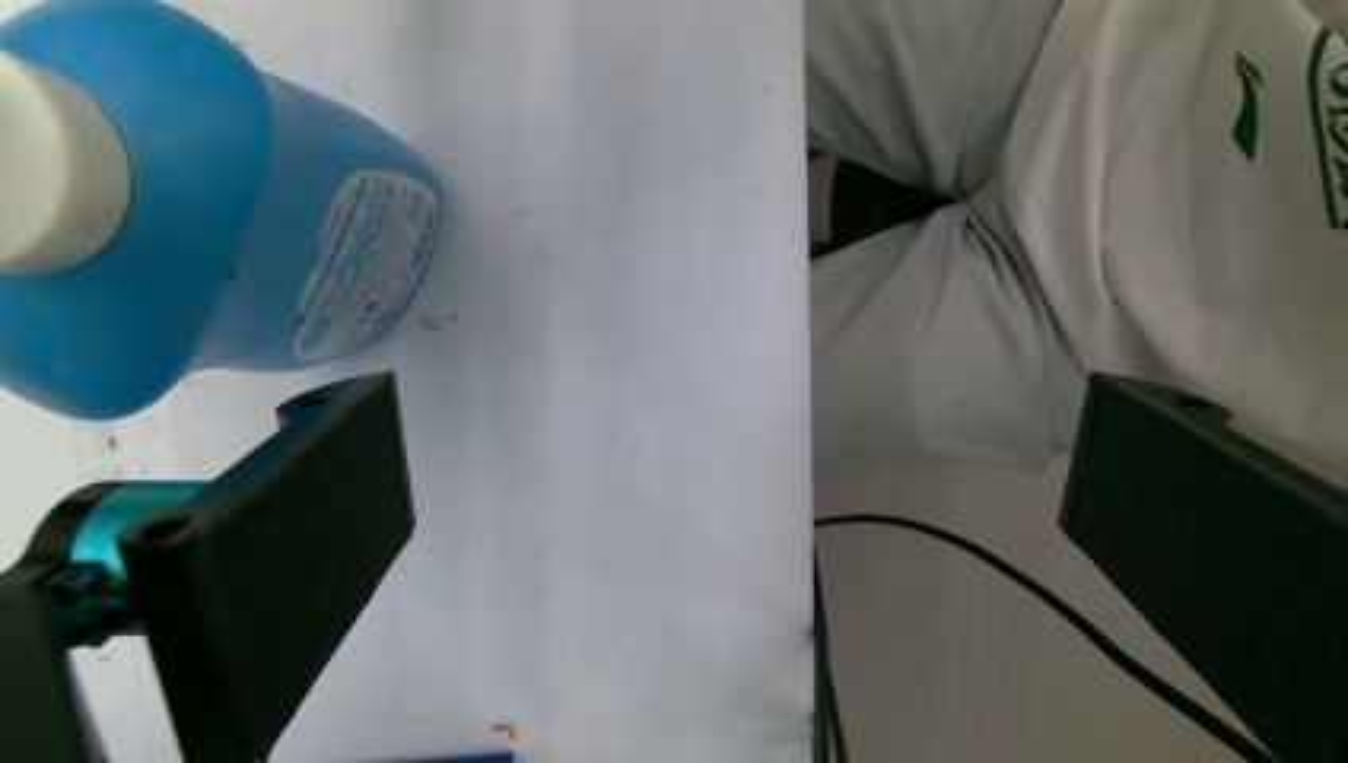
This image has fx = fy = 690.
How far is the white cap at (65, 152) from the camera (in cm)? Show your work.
True size ≈ 2.9 cm
Opposite edges: (65, 81), (65, 265)
Size in the image = 265 − 81 = 184 px
Distance = focal length × true size / size in the image = 690 × 2.9 / 184 = 10.9 cm
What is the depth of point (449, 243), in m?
0.283
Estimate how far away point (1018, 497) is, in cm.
104.7
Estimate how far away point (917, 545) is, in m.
1.040
